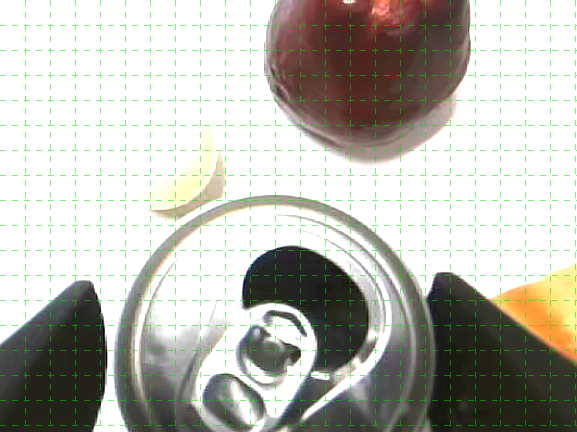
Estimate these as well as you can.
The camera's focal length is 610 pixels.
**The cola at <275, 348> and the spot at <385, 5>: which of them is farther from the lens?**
The spot at <385, 5>

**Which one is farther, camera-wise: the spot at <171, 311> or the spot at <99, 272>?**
The spot at <99, 272>

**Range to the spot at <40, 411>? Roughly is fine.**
About 91 mm

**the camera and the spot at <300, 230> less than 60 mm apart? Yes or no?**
No

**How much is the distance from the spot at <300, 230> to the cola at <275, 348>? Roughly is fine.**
About 19 mm

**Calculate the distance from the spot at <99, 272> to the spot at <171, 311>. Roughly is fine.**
About 150 mm

